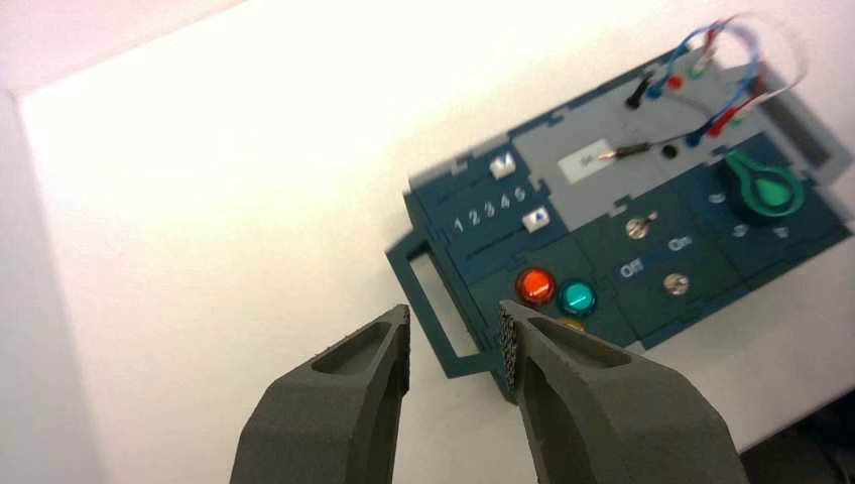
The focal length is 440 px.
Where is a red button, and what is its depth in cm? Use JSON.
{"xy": [535, 282], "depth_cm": 34.9}
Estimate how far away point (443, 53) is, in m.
0.535
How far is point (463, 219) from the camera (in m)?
0.379
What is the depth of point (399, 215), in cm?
47.9
